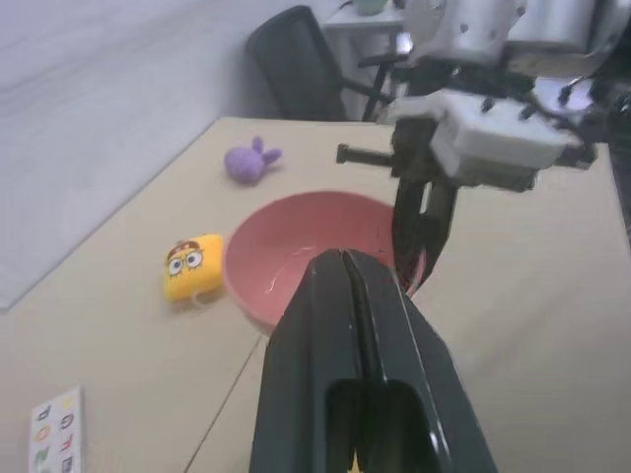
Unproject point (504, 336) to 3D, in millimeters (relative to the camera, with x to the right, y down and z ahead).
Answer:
(182, 94, 369)

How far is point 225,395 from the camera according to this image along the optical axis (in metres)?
0.369

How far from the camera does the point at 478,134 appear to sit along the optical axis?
149 mm

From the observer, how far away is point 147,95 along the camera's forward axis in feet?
2.393

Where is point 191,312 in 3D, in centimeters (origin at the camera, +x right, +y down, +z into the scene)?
(-14.3, 8.7, 45.6)

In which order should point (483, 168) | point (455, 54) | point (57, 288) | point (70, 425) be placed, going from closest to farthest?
point (483, 168)
point (455, 54)
point (70, 425)
point (57, 288)

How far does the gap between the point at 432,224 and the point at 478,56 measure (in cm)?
9.5

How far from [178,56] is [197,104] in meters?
0.101

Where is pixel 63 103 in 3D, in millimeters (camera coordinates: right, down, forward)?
(-382, -206, 588)

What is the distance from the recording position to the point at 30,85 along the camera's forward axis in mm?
545

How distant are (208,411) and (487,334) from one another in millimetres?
275

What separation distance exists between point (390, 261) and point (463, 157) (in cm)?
11.5

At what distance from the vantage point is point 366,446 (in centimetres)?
6.4

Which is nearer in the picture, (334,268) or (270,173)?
(334,268)

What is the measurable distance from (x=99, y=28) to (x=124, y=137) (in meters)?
0.177

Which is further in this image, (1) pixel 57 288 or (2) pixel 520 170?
(1) pixel 57 288

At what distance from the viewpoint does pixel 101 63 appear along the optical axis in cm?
63.9

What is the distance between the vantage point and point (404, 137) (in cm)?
20.0

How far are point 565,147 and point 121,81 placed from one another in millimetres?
723

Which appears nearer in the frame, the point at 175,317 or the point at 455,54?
the point at 455,54

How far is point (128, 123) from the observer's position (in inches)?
27.35

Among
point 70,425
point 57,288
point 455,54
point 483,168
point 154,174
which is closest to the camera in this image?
point 483,168

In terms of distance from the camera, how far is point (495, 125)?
15.1cm
